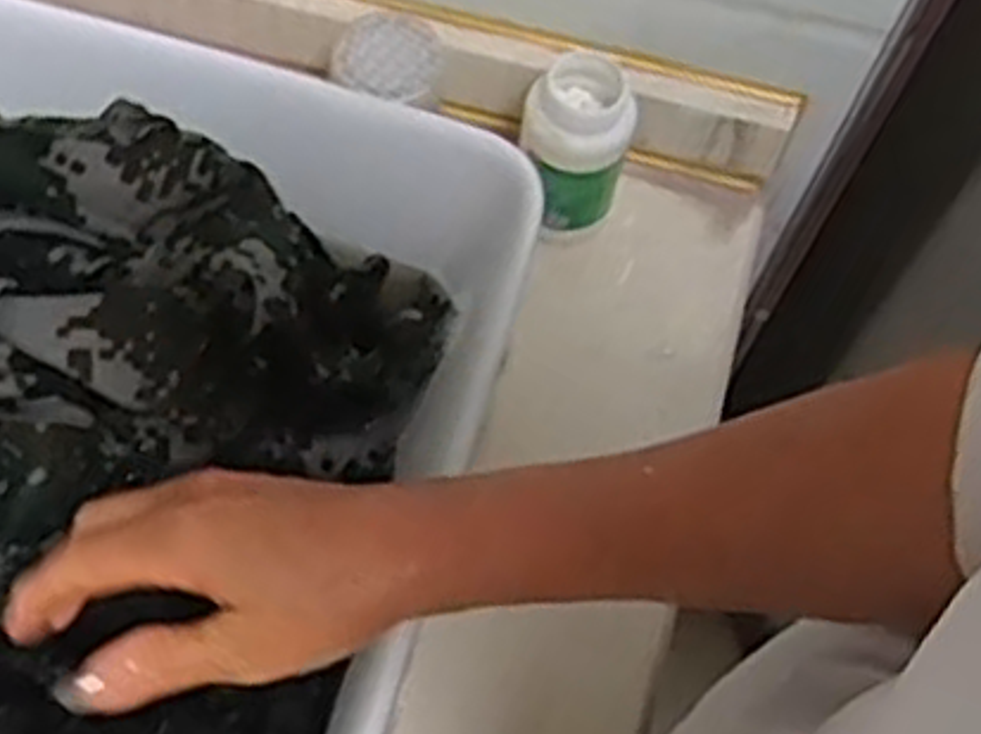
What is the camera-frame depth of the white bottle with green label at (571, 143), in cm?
70.8
